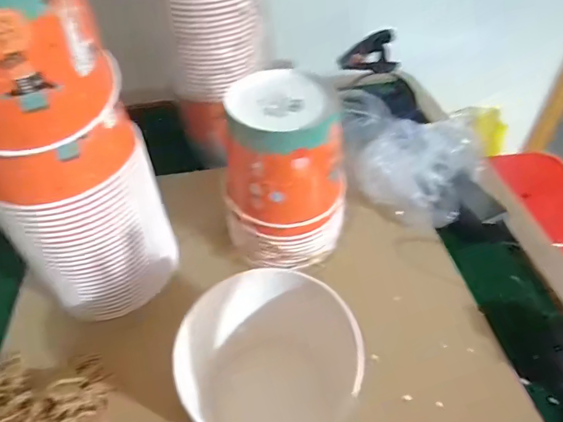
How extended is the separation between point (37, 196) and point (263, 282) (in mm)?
246

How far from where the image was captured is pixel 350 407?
452mm

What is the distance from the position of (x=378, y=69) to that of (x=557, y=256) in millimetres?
451

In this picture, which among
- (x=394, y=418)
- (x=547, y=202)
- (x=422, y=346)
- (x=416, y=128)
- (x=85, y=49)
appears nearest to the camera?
(x=85, y=49)

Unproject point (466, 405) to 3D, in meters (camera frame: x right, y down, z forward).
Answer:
(0.199, 0.209, 0.445)

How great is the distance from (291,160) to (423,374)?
28.5 cm

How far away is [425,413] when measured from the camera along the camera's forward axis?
0.444m

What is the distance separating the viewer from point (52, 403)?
1.362ft

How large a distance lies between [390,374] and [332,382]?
2.64 inches

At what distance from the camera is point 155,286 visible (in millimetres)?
579

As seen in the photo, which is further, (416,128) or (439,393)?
(416,128)

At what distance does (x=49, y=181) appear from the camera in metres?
0.380

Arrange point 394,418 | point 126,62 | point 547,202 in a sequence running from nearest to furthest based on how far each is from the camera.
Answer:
point 394,418
point 126,62
point 547,202

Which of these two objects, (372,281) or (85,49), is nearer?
(85,49)

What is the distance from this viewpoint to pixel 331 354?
472mm

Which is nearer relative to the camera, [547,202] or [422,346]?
[422,346]

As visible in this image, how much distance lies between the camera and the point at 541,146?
1355 millimetres

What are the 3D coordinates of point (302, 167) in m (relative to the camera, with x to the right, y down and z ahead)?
(0.024, -0.051, 0.475)

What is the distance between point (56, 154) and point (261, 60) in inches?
16.38

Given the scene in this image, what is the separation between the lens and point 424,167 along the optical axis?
2.094ft

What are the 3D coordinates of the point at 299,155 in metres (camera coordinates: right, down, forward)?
(0.020, -0.063, 0.466)

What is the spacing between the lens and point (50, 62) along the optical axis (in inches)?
12.40

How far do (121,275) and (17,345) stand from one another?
162 mm
